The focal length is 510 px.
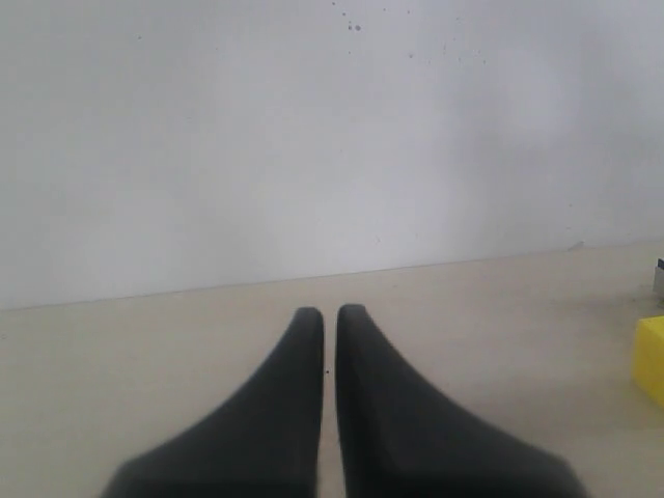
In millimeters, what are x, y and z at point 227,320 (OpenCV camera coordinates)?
(-122, 112, 608)

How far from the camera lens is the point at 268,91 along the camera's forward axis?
0.623m

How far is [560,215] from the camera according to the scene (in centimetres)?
70.1

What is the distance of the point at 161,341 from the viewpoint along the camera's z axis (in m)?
0.571

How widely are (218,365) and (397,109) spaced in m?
0.369

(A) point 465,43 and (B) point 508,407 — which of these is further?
(A) point 465,43

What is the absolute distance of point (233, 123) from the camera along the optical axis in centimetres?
63.3

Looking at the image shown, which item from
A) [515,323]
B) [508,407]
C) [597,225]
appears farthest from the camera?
[597,225]

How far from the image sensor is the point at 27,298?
69.7 centimetres

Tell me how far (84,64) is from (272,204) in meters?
0.273

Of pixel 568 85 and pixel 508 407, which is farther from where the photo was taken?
pixel 568 85

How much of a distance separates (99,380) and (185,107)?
12.67 inches

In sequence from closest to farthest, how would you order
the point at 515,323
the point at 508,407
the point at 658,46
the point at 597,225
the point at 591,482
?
the point at 591,482, the point at 508,407, the point at 515,323, the point at 658,46, the point at 597,225

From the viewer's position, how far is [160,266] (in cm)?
69.1

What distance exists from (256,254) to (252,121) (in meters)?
0.179

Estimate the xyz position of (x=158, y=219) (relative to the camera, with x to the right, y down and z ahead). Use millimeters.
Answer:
(-225, -8, 669)

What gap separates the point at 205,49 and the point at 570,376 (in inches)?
20.42

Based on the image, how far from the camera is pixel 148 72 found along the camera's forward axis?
1.991 ft

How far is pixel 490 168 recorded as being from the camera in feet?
2.202

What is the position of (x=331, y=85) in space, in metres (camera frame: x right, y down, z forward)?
(0.002, -0.171, 0.625)

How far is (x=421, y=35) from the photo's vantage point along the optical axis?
61.1cm

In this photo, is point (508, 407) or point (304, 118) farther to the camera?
point (304, 118)

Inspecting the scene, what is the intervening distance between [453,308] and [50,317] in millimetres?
499
